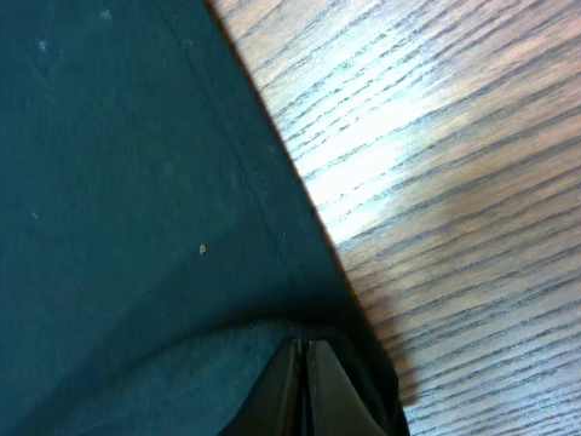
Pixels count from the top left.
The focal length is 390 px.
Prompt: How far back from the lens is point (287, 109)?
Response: 14.1 cm.

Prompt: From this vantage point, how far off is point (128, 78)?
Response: 15.8 cm.

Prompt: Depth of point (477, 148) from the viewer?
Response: 12.4 cm.

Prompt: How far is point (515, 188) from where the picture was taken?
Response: 12.3 cm.

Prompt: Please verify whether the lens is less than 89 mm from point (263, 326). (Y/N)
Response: N.

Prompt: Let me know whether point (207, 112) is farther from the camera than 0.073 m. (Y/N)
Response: Y.

